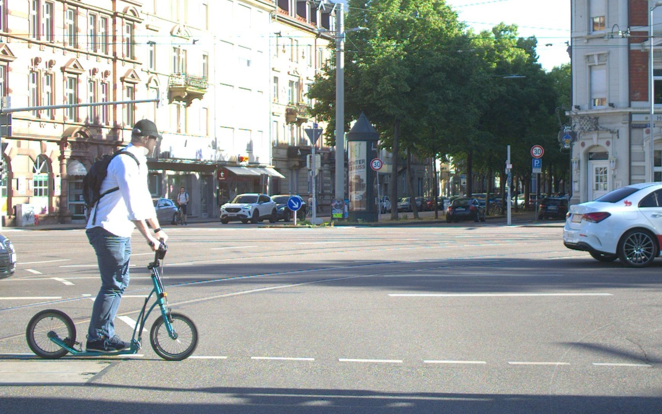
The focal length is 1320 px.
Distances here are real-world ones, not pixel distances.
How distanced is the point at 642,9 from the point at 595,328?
4622cm

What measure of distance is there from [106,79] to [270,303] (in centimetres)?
5759

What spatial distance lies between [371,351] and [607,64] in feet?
162

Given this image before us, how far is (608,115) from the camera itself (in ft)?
192

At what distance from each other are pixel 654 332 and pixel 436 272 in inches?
310

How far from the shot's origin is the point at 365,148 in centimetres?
6517

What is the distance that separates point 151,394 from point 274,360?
193cm

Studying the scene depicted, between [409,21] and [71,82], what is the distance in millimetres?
17570

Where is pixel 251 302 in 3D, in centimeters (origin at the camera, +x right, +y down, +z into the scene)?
(-95, 113, 1580)

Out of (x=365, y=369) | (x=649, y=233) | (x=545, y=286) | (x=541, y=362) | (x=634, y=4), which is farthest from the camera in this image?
(x=634, y=4)

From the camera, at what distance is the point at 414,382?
9.88m

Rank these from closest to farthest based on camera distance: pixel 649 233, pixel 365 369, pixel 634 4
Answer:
1. pixel 365 369
2. pixel 649 233
3. pixel 634 4

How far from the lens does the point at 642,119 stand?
57.3 meters

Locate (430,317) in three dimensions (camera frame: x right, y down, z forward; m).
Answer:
(1.09, 1.20, 14.40)

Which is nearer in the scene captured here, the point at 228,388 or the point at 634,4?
the point at 228,388

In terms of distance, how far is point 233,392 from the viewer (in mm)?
9306

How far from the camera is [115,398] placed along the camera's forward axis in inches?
349

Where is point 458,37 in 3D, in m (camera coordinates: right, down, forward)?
(6.75, -8.87, 69.72)

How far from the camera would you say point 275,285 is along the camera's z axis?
59.8ft

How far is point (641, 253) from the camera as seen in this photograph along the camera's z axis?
22.1m

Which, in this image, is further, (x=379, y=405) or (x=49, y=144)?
(x=49, y=144)

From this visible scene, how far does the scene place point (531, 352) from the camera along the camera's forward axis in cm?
1158

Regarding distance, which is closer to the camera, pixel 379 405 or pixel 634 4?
pixel 379 405
